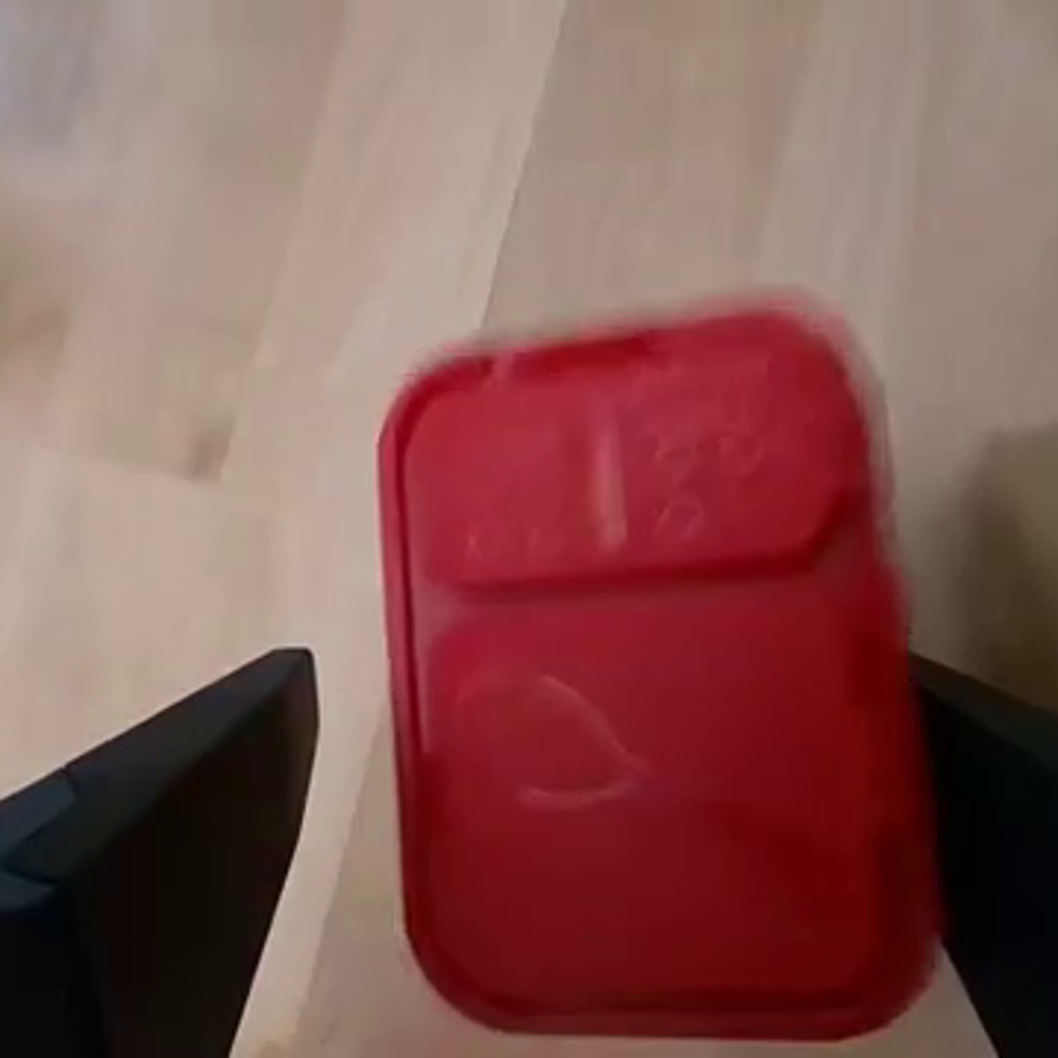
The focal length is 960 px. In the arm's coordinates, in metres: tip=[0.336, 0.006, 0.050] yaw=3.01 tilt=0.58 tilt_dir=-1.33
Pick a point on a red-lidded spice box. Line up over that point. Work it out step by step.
Red-lidded spice box: pixel (648, 677)
Spot straight below the gripper: (580, 704)
Error right in the image ~ 0.010 m
Error up in the image ~ 0.001 m
Image right, in the arm's axes = (cos(yaw), sin(yaw)) = (cos(3.01), sin(3.01)) = (-0.991, 0.131)
Image up, in the arm's axes = (-sin(yaw), cos(yaw)) = (-0.131, -0.991)
Move = error right * image right + error up * image up = 0.010 * (-0.991, 0.131) + 0.001 * (-0.131, -0.991) = (-0.010, 0.000) m
New position = tip + move = (0.336, 0.006) + (-0.010, 0.000) = (0.326, 0.006) m
Length of the move = sqrt((-0.010)**2 + 0.000**2) = 0.010 m
Lined up before the move (within 0.02 m)? 0.010 < 0.02, so yes
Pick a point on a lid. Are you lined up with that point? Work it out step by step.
Lid: pixel (836, 589)
Spot straight below the gripper: (580, 704)
Error right in the image ~ 0.026 m
Error up in the image ~ 0.008 m
Image right, in the arm's axes = (cos(yaw), sin(yaw)) = (cos(3.01), sin(3.01)) = (-0.991, 0.131)
Image up, in the arm's axes = (-sin(yaw), cos(yaw)) = (-0.131, -0.991)
Move = error right * image right + error up * image up = 0.026 * (-0.991, 0.131) + 0.008 * (-0.131, -0.991) = (-0.027, -0.005) m
New position = tip + move = (0.336, 0.006) + (-0.027, -0.005) = (0.309, 0.001) m
Length of the move = sqrt((-0.027)**2 + (-0.005)**2) = 0.027 m
Lined up (within 0.02 m)? 0.027 >= 0.02, so no
